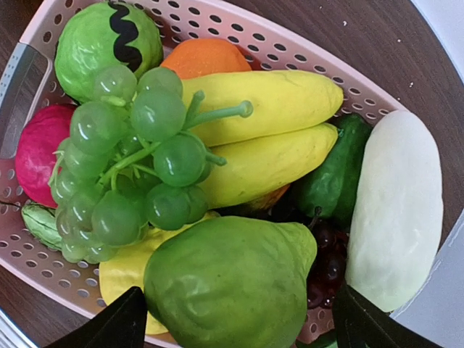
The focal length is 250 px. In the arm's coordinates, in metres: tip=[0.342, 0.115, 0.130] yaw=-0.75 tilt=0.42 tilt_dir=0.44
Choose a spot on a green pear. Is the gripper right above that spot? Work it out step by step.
Green pear: pixel (232, 283)
Going straight down, the gripper lands at: (239, 304)
Offset right in the picture ~ -0.004 m
Offset up in the picture ~ 0.021 m
Picture right, in the arm's axes = (cos(yaw), sin(yaw)) = (cos(-0.75), sin(-0.75)) = (0.732, -0.682)
Picture up, in the arm's axes = (-sin(yaw), cos(yaw)) = (0.682, 0.732)
Move = offset right * picture right + offset up * picture up = -0.004 * (0.732, -0.682) + 0.021 * (0.682, 0.732) = (0.011, 0.018) m
Target = tip + move = (0.342, 0.115) + (0.011, 0.018) = (0.353, 0.133) m
Distance to move = sqrt(0.011**2 + 0.018**2) = 0.021 m
Lined up (within 0.02 m)? 0.021 >= 0.02, so no
